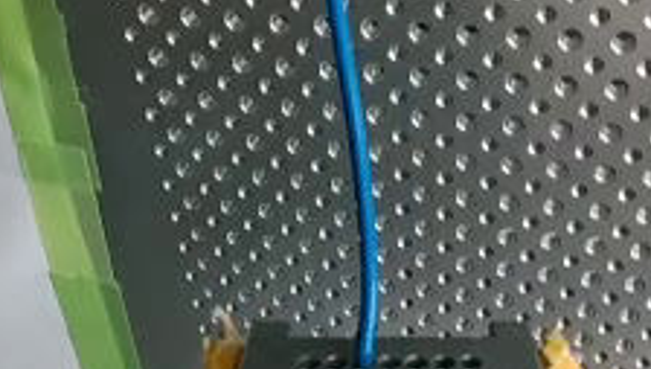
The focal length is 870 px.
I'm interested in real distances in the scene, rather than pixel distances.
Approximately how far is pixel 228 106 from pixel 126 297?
15.7 cm

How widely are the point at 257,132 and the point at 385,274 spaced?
98mm

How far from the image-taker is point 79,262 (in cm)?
50.0

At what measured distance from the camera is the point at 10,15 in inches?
16.34

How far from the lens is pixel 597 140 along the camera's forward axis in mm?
365

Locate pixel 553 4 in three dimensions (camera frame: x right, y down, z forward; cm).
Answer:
(8.8, -6.9, 33.8)

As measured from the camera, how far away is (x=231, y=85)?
1.318 ft

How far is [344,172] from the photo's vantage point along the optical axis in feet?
1.350

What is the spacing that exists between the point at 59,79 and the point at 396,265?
0.605 ft

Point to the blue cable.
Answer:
(356, 138)

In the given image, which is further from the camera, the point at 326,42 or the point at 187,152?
the point at 187,152

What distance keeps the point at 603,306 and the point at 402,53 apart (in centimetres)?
15.8

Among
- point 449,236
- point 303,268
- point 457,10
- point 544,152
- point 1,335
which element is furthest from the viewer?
point 1,335

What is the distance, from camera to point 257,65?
1.285 feet

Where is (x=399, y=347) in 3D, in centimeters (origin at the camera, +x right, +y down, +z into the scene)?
(1.0, 2.3, 12.2)

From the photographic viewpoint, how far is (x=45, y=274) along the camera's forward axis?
0.518 m

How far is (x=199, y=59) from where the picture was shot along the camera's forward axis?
40.1 cm

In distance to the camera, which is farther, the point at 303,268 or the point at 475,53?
the point at 303,268
